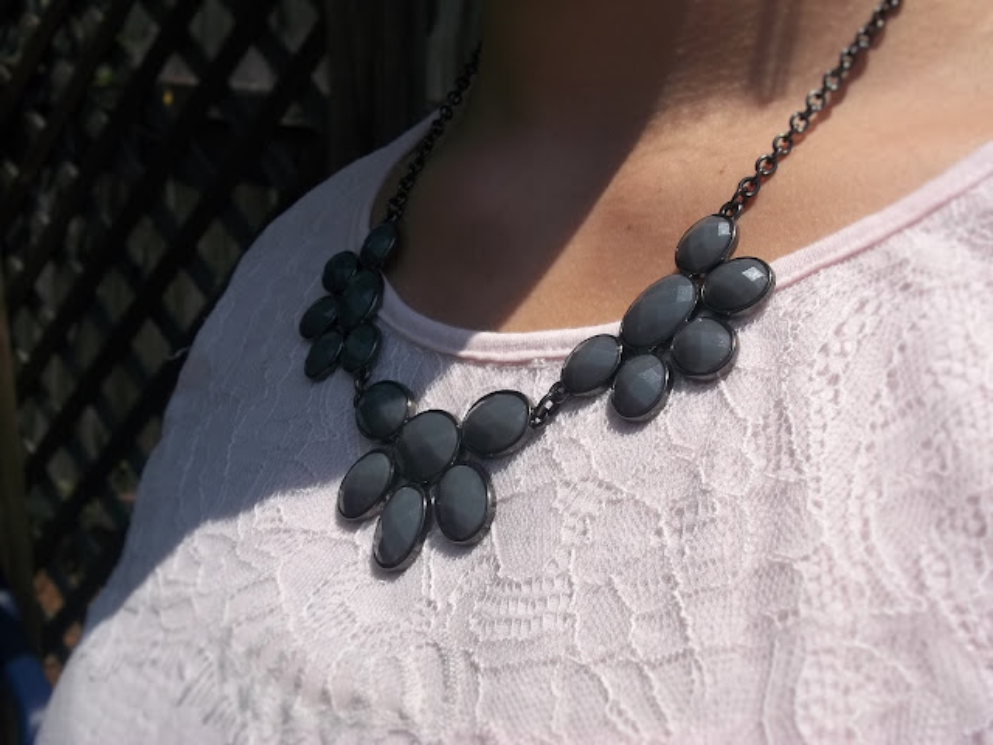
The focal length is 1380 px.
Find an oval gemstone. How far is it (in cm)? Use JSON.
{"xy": [401, 528], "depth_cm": 29.4}
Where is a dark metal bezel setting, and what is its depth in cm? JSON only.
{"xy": [487, 505], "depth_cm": 28.8}
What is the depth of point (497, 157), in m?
0.351
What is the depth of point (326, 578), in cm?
30.0
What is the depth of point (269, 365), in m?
0.355
